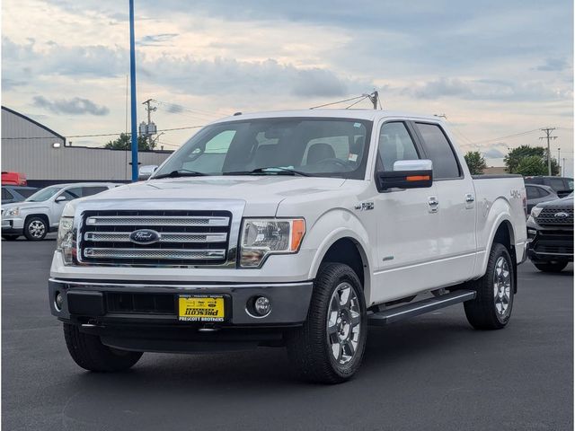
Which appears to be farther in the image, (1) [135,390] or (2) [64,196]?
(2) [64,196]

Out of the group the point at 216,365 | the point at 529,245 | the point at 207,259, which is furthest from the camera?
the point at 529,245

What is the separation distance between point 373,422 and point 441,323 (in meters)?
4.78

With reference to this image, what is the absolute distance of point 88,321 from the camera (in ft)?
23.1

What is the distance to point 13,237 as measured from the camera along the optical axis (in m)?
30.9

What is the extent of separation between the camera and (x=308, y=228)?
22.4 ft

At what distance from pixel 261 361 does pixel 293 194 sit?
177 centimetres

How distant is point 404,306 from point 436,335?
1.47 m

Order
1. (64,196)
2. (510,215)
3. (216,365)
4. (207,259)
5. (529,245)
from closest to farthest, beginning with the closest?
(207,259) → (216,365) → (510,215) → (529,245) → (64,196)

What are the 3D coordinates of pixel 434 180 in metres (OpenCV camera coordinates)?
(1.26, -0.31, 8.95)

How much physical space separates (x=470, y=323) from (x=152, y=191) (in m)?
4.19

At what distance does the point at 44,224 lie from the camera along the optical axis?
29.2 meters

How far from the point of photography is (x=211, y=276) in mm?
6598

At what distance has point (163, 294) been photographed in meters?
6.64

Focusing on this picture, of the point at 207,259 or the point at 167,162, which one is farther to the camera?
the point at 167,162

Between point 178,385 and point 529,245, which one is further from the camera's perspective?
point 529,245

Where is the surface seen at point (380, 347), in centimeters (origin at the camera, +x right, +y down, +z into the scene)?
(80, 113, 895)

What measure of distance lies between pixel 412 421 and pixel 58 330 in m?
5.00

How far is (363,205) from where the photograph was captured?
7.58 m

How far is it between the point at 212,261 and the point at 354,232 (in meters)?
1.19

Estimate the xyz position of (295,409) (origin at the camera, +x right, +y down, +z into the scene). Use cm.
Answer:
(5, 118, 635)

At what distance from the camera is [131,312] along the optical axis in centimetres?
676

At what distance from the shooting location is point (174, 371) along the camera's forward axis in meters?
7.79
